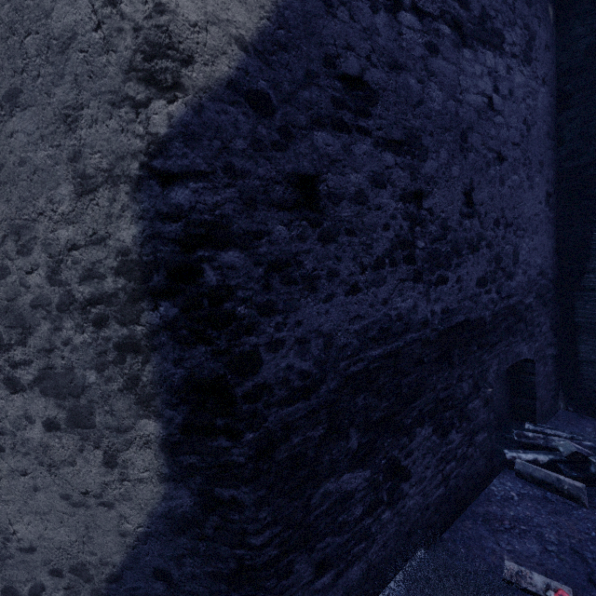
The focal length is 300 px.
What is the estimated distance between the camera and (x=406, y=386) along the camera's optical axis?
300cm

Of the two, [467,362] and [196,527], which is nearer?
[196,527]

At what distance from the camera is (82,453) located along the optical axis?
2.35m

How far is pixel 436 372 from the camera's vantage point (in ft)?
10.8

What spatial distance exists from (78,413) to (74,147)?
193cm

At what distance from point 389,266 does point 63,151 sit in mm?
2679

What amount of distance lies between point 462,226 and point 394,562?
11.9 ft

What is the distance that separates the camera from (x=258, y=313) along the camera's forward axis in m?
2.15

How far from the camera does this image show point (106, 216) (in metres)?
2.03

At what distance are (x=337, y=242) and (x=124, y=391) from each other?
6.59ft

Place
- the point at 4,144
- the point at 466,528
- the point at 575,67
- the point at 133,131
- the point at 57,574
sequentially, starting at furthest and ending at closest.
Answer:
1. the point at 575,67
2. the point at 466,528
3. the point at 57,574
4. the point at 4,144
5. the point at 133,131

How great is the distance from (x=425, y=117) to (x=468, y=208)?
1149 millimetres

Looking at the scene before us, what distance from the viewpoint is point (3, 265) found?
7.29 feet

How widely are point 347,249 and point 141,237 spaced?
1586 millimetres

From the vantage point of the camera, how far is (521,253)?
434cm

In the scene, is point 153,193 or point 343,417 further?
point 343,417

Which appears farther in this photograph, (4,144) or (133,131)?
(4,144)

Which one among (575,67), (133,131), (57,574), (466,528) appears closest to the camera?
(133,131)

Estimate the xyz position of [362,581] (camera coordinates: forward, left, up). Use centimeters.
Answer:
(277, -60, -264)

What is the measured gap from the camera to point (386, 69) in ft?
9.02

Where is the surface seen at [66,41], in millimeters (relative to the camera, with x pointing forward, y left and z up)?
(1903, 1478, 1639)

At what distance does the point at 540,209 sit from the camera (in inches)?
183

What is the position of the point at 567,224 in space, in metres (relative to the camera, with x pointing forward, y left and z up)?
(4.99, -4.52, 1.22)
